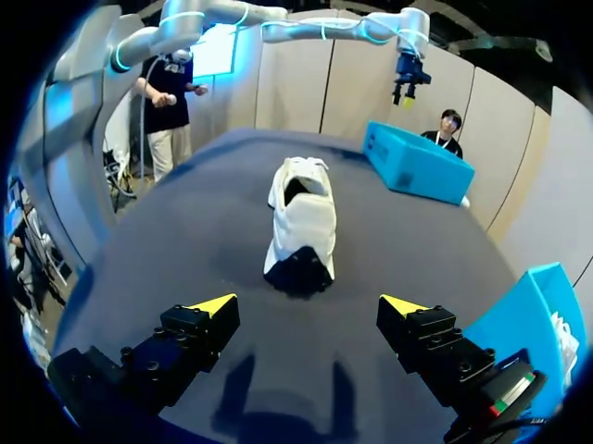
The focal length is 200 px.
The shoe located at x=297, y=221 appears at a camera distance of 0.187 meters.
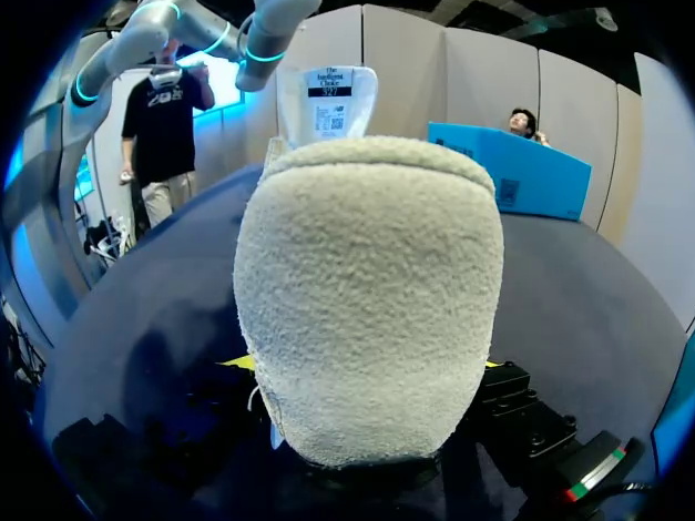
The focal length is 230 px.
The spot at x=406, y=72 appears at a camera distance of 1.205 meters.
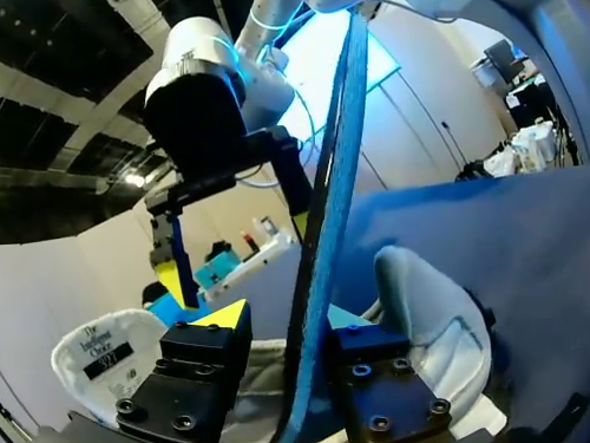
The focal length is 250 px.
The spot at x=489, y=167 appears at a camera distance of 1.641 meters.
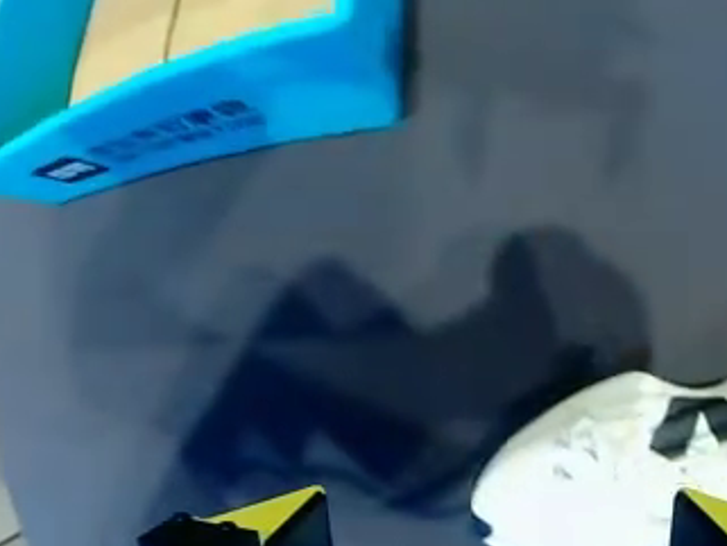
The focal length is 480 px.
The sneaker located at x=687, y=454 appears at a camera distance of 0.202 meters.
